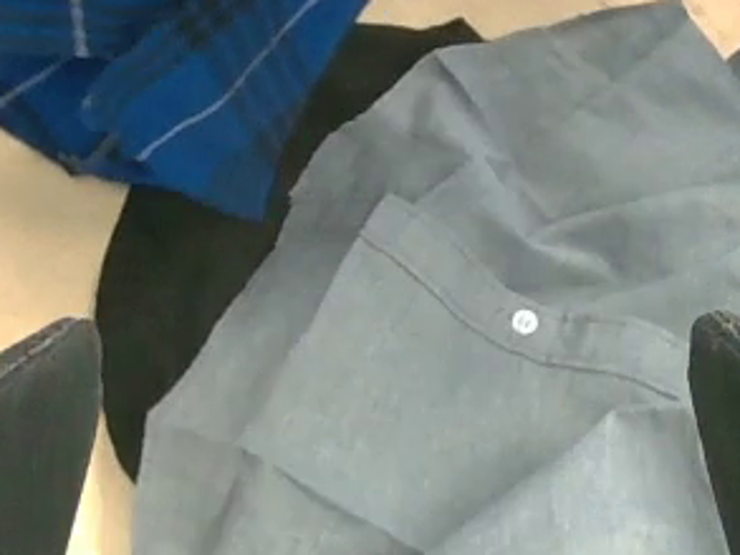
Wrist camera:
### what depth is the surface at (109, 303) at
Its depth is about 447mm.

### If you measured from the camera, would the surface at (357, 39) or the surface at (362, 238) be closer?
The surface at (362, 238) is closer.

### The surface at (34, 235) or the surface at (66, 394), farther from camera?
That would be the surface at (34, 235).

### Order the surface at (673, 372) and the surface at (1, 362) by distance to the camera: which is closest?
It looks like the surface at (1, 362) is nearer.

